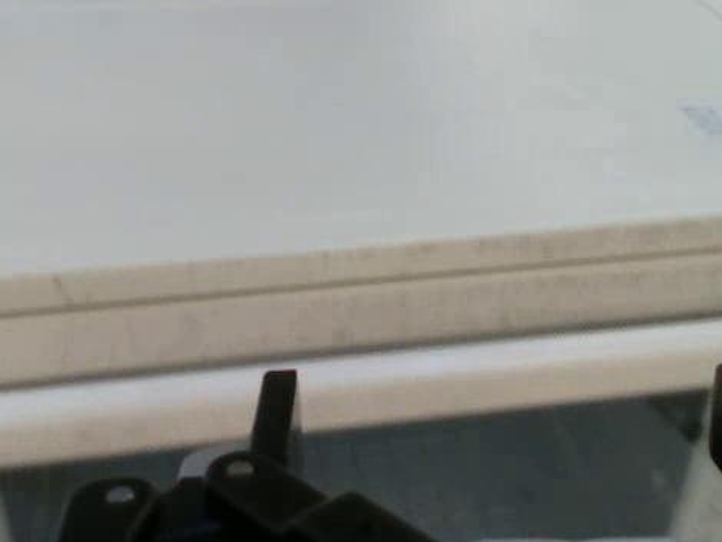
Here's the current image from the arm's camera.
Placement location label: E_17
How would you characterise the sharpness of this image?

The image is rather soft and slightly blurred.

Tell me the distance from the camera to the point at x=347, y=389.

Roughly 318 millimetres

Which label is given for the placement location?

The label given for the placement location is E_17.

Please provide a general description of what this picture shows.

The picture shows a flat white surface with layered beige edges, a dark grey area beneath it, and parts of a black mechanical device along the lower edge of the view.

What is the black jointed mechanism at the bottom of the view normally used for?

Grasping and holding objects

